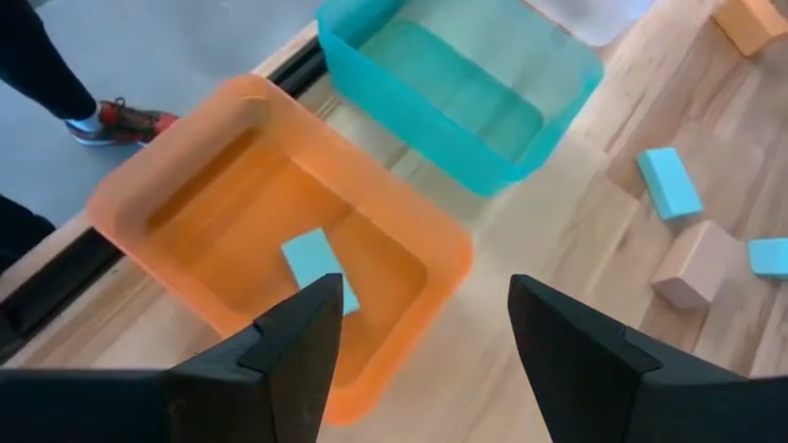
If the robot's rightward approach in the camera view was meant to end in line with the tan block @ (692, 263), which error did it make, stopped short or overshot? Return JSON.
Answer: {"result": "stopped short"}
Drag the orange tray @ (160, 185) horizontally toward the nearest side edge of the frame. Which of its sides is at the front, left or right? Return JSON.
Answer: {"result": "left"}
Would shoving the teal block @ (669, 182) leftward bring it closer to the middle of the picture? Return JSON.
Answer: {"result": "yes"}
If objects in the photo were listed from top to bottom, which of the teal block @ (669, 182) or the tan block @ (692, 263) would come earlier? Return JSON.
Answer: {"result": "the teal block"}
